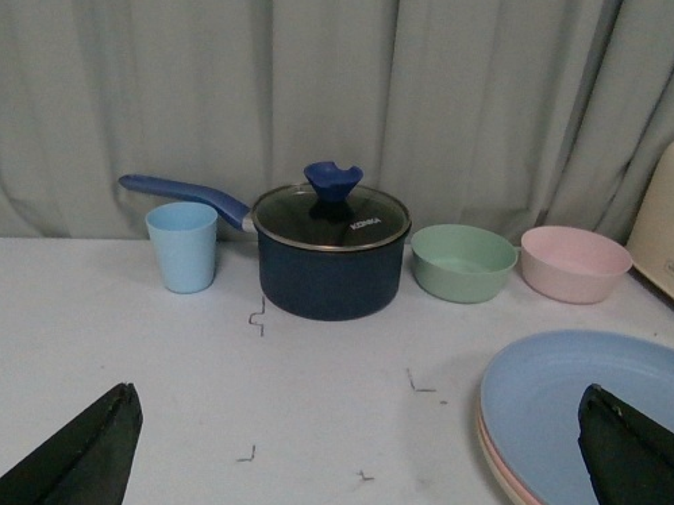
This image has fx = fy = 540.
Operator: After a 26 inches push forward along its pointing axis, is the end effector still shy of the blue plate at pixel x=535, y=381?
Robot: no
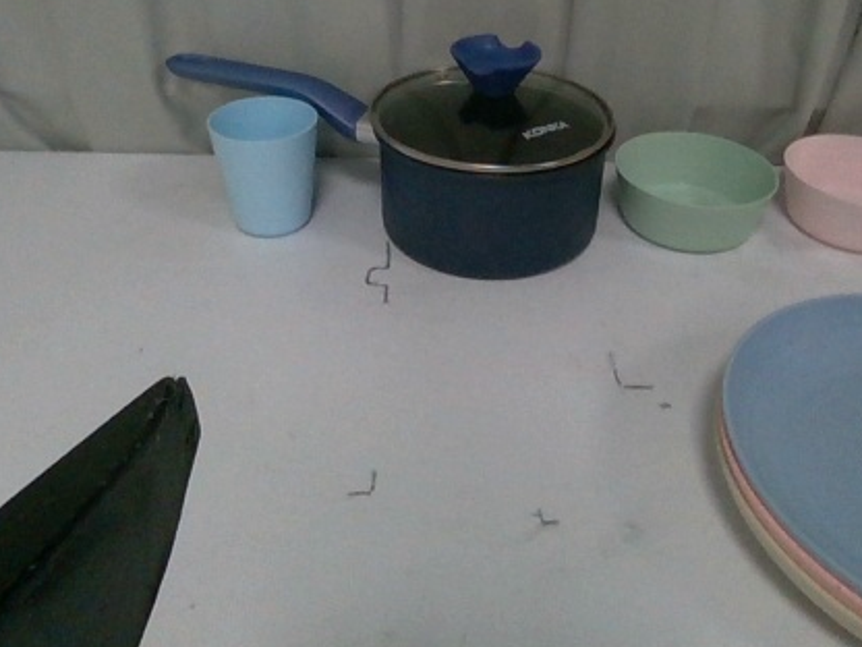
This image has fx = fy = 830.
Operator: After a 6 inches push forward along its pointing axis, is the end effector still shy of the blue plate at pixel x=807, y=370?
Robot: yes
